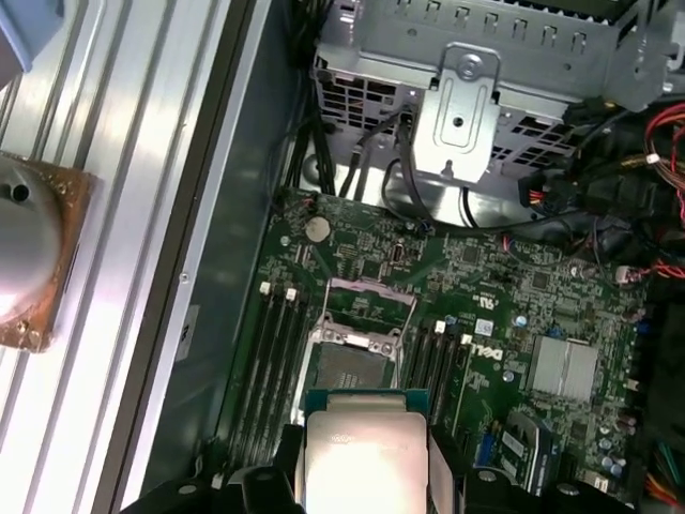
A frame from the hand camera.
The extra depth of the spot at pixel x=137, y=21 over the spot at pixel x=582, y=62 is 121 millimeters.
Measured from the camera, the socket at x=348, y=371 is 328 millimeters away.
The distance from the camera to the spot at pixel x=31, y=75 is 380 millimeters.
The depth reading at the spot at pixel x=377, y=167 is 360 millimeters.
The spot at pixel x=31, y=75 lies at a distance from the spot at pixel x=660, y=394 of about 580 millimeters.
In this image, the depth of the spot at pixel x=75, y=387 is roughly 356 millimeters.
